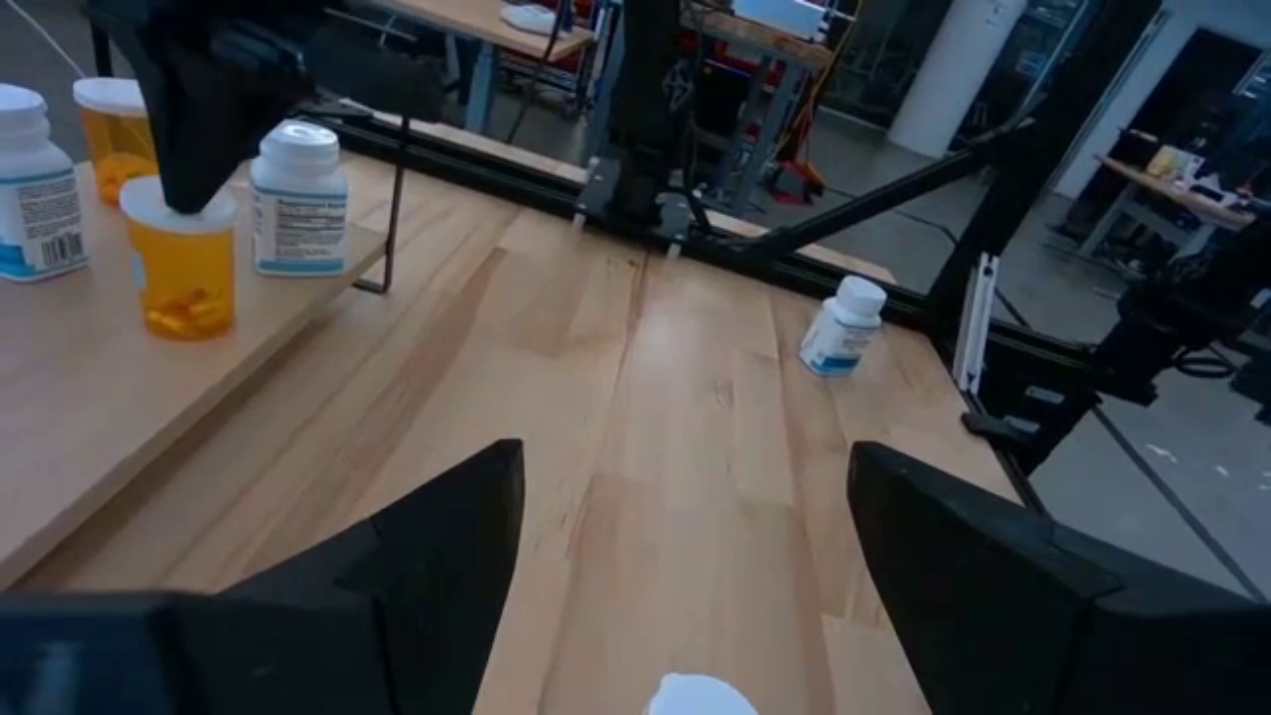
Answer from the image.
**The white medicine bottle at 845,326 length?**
92mm.

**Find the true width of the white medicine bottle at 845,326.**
48mm.

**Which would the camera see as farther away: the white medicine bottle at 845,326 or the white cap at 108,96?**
The white medicine bottle.

